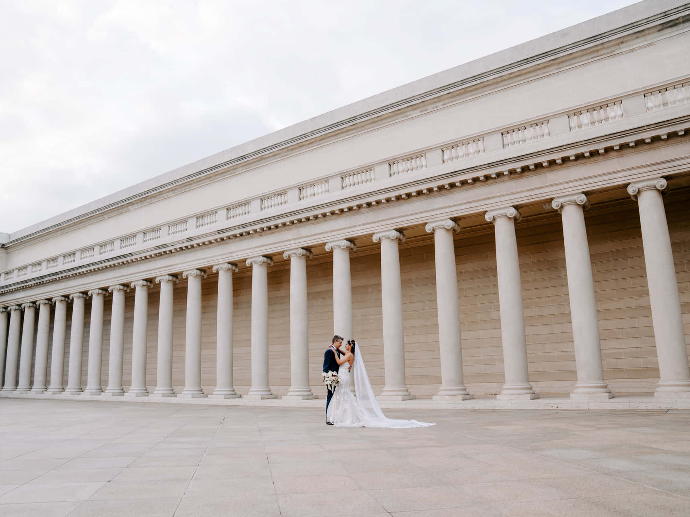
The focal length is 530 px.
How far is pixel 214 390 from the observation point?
3370 centimetres

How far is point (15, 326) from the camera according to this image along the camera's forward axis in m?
49.4

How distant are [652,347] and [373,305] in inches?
600

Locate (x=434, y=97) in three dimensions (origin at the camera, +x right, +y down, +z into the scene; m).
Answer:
(5.32, -9.53, 31.54)

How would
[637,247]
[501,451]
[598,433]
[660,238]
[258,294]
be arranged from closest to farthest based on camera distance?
[501,451] < [598,433] < [660,238] < [637,247] < [258,294]

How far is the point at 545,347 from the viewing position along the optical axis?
27.1 metres

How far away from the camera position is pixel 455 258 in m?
30.7

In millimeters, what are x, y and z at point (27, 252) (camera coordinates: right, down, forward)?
(-35335, -655, 59393)

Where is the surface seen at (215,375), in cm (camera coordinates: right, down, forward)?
(-973, 880, 4008)

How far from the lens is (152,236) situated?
39069mm

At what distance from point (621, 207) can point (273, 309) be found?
2299 centimetres

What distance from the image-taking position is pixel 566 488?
771 cm

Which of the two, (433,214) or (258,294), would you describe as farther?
(258,294)

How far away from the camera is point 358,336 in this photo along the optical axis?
33528mm

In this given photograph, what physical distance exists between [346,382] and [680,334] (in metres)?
12.8

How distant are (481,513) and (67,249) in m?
55.5

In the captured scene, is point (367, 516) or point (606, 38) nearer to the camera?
point (367, 516)

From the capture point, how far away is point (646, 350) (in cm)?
2465

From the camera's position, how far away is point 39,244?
57.7 m

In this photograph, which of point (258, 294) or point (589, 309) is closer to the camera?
point (589, 309)

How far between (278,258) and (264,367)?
7984 mm

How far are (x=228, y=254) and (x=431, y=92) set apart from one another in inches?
628

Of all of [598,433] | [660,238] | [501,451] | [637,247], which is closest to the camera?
[501,451]
